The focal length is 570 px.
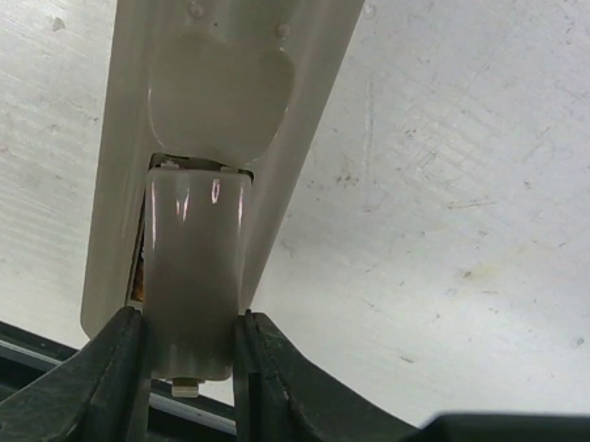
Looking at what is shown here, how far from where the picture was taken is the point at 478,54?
0.474 feet

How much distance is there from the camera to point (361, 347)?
205 millimetres

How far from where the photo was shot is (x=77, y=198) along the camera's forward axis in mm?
156

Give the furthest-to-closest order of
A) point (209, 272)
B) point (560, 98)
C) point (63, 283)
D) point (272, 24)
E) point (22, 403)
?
point (63, 283) > point (560, 98) > point (209, 272) > point (272, 24) > point (22, 403)

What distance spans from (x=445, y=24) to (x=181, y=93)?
65mm

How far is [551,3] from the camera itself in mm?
139

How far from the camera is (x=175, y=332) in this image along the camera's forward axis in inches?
5.22

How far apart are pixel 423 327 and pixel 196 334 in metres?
0.095

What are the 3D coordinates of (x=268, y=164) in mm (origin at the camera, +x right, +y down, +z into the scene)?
(-6, -13, 131)

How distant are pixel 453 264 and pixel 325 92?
81mm

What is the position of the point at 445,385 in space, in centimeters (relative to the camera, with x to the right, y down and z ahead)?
(5.5, 6.2, 22.1)

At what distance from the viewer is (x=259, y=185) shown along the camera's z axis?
0.441 feet

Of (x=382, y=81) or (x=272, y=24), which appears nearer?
(x=272, y=24)

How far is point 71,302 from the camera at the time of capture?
0.592ft

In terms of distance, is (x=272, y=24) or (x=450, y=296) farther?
(x=450, y=296)

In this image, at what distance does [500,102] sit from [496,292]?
0.223 ft

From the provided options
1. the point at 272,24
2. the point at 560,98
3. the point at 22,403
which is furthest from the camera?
the point at 560,98

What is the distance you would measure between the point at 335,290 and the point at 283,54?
0.093m

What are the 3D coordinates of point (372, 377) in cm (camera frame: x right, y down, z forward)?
(2.8, 5.8, 21.5)

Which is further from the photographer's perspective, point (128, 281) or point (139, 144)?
point (128, 281)

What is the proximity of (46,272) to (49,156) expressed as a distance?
4.4 centimetres

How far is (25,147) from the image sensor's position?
0.476ft

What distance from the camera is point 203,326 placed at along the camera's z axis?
0.134 metres
